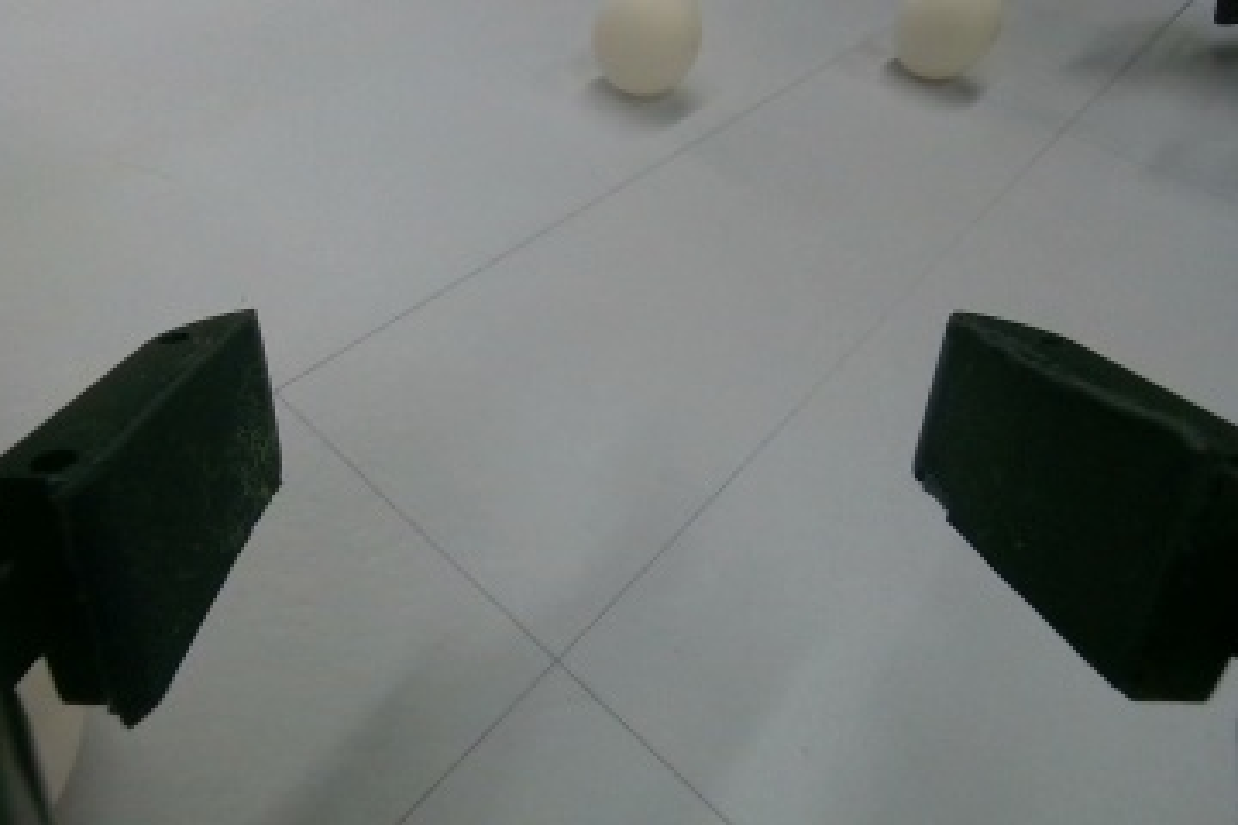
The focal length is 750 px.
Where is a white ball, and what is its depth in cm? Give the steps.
Position in the image: (637, 63)
Edge pixels: (596, 48), (696, 48)
Apparent span = 696 - 596 = 100 px
Actual span ≈ 3.6 cm
Distance from the camera = focal length · actual span / apparent span = 750 · 3.6 / 100 = 27.0 cm
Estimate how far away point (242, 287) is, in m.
0.198
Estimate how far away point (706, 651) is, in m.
0.144
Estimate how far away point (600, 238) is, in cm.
22.6
